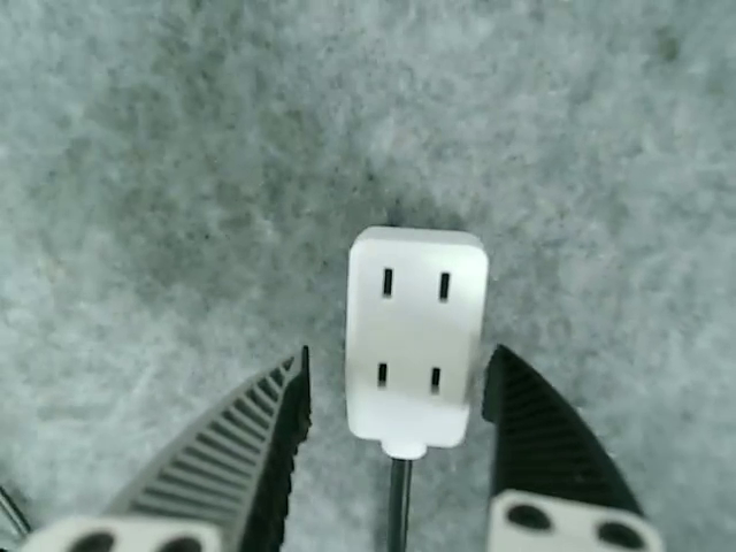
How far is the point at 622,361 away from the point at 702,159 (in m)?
0.054

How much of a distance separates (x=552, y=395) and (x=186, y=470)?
70 millimetres

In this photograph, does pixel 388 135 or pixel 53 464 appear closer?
pixel 388 135

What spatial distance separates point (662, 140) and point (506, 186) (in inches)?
1.32

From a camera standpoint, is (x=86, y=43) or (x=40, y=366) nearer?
(x=86, y=43)

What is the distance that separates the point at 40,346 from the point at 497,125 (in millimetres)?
128

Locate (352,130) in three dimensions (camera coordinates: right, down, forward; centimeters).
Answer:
(-0.1, -3.1, 11.4)

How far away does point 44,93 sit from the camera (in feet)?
0.367

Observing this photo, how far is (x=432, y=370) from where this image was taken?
0.399 ft

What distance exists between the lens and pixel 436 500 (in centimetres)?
15.7

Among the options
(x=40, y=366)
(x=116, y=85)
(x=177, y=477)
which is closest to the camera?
(x=177, y=477)

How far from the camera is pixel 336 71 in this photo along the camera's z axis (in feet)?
0.358

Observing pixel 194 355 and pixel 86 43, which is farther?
pixel 194 355

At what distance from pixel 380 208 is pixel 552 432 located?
6.0cm

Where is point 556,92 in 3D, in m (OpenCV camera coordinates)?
(0.041, -0.037, 0.108)

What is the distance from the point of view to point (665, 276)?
128 mm

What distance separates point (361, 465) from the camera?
15.5 cm

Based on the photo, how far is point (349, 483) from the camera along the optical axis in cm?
15.8

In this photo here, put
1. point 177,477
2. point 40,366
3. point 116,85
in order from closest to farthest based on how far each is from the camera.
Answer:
point 177,477 < point 116,85 < point 40,366

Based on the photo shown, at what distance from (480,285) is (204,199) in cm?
6.6

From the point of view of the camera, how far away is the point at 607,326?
13.4 cm

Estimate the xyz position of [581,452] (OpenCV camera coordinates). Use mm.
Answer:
(38, 30, 88)

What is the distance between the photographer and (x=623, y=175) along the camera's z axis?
4.58 inches
